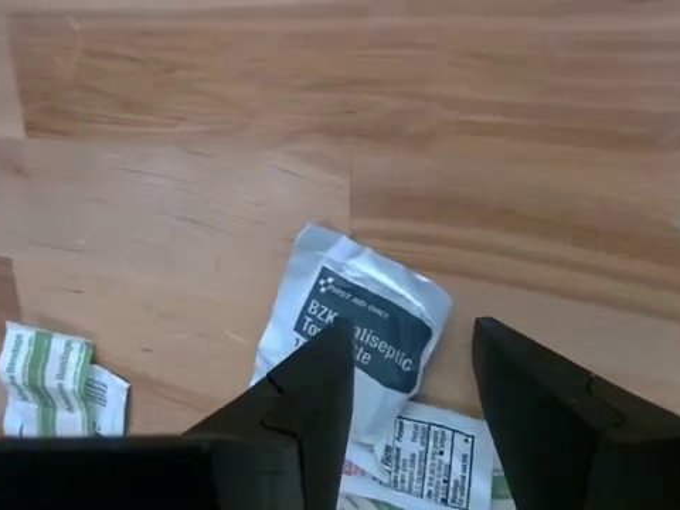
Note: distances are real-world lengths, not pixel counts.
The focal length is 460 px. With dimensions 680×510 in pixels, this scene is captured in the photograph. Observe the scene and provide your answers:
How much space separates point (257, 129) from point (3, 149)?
0.341 ft

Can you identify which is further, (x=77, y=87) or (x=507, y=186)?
(x=77, y=87)

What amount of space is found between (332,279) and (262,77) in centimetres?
5.4

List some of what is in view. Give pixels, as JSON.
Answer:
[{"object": "white antiseptic packet", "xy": [357, 337]}]

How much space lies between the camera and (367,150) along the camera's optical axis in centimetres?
10.9

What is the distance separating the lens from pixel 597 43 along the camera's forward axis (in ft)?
0.27

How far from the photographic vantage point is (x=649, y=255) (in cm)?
8.8

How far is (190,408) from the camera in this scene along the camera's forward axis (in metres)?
0.15

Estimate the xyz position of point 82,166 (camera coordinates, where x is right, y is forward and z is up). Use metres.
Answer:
(-0.081, 0.151, 0.028)

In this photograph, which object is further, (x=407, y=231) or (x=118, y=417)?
(x=118, y=417)

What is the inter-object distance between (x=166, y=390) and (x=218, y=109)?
3.71 inches

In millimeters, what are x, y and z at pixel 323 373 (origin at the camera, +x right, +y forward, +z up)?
(-2, 76, -19)

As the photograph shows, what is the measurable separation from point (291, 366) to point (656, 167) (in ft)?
0.26

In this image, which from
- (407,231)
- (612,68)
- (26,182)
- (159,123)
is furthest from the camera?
(26,182)

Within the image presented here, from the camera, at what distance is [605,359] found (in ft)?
0.31

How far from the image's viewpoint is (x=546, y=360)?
77 millimetres

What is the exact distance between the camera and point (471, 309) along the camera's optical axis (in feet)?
0.35

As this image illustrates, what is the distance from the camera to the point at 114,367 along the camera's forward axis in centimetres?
16.7
